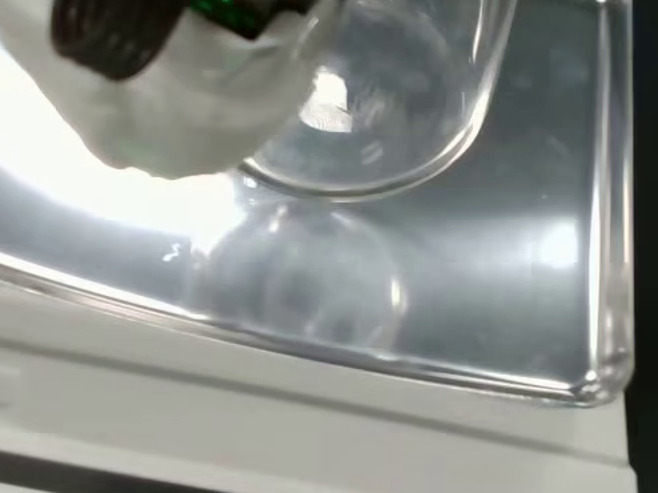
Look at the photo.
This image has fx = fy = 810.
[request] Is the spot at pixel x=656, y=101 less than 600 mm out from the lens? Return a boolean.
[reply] true
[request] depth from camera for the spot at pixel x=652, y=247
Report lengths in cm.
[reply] 29.0
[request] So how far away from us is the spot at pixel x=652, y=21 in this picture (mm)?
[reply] 361
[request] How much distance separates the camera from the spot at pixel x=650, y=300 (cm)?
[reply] 27.7
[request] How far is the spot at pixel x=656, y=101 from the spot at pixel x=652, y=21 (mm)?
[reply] 51
